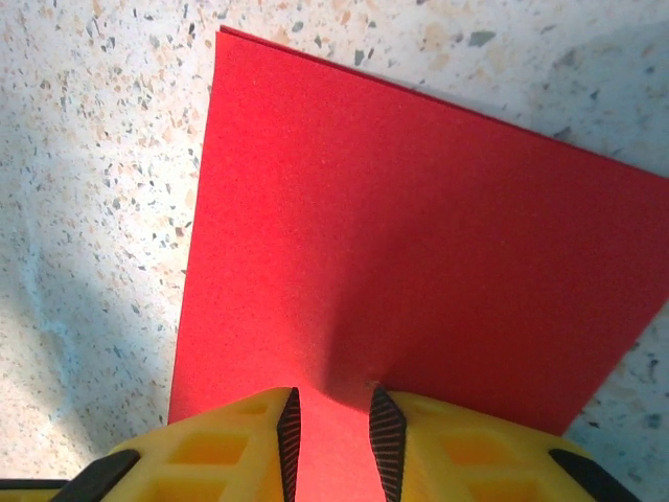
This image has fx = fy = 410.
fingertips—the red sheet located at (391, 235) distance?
42 millimetres.

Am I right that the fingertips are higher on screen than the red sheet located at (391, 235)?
No.

